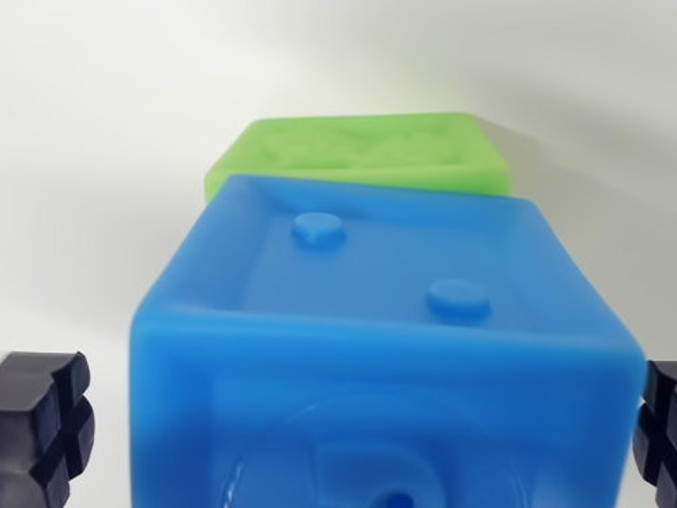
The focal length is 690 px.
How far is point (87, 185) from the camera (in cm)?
17.2
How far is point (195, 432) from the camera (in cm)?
7.3
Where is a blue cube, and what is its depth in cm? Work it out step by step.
Position in the image: (357, 352)
Endpoints: (131, 347), (638, 347)
Span in pixels = 638 − 131 = 507 px
Physical span ≈ 5.2 cm
Distance = focal length × physical span / span in pixels = 690 × 5.2 / 507 = 7.1 cm
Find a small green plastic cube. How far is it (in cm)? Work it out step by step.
Position in the image: (439, 150)
Endpoints: (219, 159), (498, 153)
Span in pixels = √((498 − 219)² + (159 − 153)²) = 279 px
Physical span ≈ 5.4 cm
Distance = focal length × physical span / span in pixels = 690 × 5.4 / 279 = 13.4 cm
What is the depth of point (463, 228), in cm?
10.5
